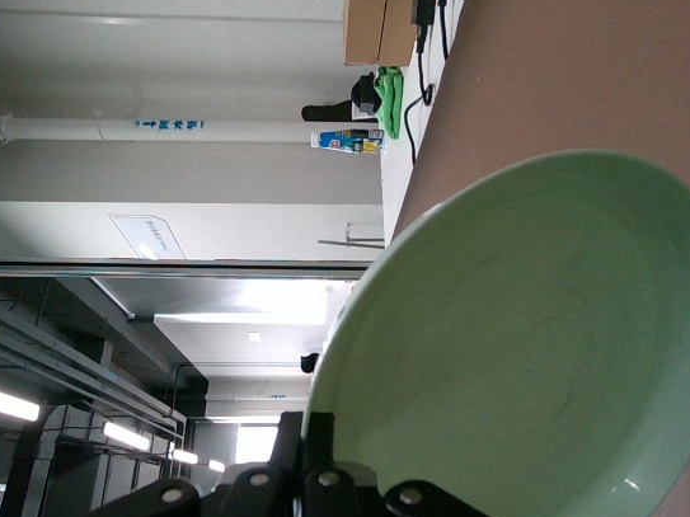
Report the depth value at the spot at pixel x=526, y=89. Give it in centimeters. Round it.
40 cm
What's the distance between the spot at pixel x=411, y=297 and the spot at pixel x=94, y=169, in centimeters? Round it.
327 cm
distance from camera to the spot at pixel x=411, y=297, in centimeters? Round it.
16 cm
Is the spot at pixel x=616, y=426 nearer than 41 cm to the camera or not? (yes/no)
Yes
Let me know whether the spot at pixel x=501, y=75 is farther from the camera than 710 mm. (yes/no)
No
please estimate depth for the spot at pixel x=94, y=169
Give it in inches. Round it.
117 in
